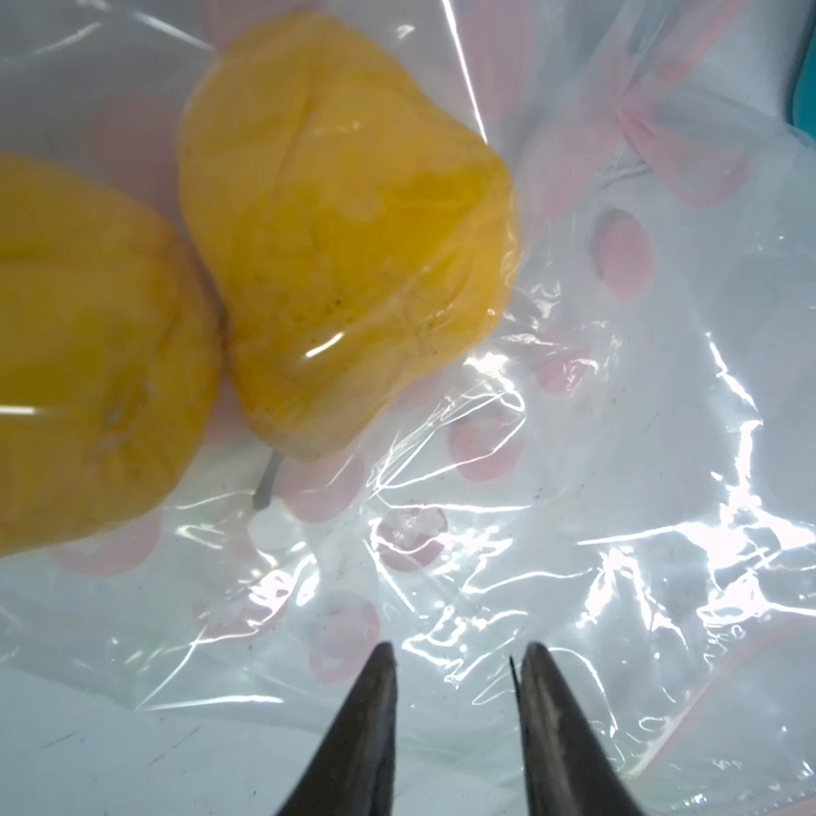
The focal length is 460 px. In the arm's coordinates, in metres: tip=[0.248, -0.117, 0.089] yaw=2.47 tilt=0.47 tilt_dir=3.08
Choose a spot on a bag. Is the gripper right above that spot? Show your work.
Bag: at (755, 474)
Where the gripper would land: (388, 517)
Gap right in the picture ~ 0.183 m
Gap up in the picture ~ -0.010 m, ignoring height (the point only appears above the landing spot because of the viewpoint)
Picture right, in the arm's axes = (cos(yaw), sin(yaw)) = (cos(2.47), sin(2.47)) = (-0.783, 0.622)
Picture up, in the arm's axes = (-sin(yaw), cos(yaw)) = (-0.622, -0.783)
Move = gap right * picture right + gap up * picture up = 0.183 * (-0.783, 0.622) + (-0.010) * (-0.622, -0.783) = (-0.137, 0.122) m
New position = tip + move = (0.248, -0.117) + (-0.137, 0.122) = (0.111, 0.005) m
Distance to move = sqrt((-0.137)**2 + 0.122**2) = 0.183 m
Lined up (within 0.02 m)? 0.183 >= 0.02, so no
